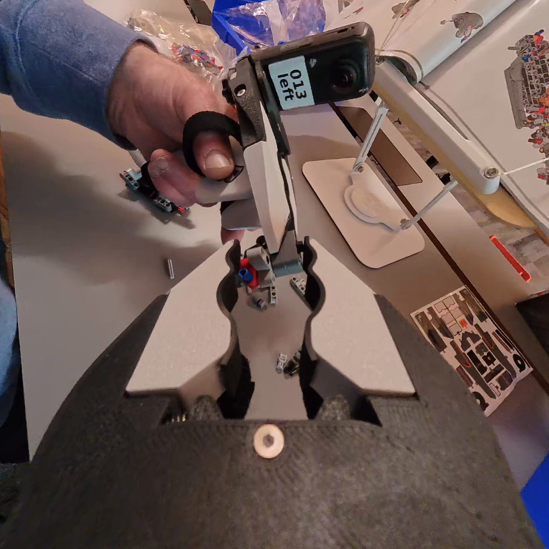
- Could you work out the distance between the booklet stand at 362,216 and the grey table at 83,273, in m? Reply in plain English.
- A straight line from the booklet stand at 362,216 to the grey table at 83,273 would be 0.396 m long.
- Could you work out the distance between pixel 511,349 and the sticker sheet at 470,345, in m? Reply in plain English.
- A straight line from pixel 511,349 to the sticker sheet at 470,345 would be 0.079 m long.
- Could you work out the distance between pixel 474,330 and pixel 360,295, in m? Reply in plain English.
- A straight line from pixel 474,330 to pixel 360,295 would be 0.423 m long.
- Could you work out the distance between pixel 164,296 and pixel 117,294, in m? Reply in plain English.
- A straight line from pixel 164,296 to pixel 117,294 would be 0.206 m long.
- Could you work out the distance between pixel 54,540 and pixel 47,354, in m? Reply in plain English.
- A straight line from pixel 54,540 to pixel 47,354 would be 0.244 m long.
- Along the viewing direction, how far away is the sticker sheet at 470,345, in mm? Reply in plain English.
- Measured from the camera, the sticker sheet at 470,345 is 384 mm away.
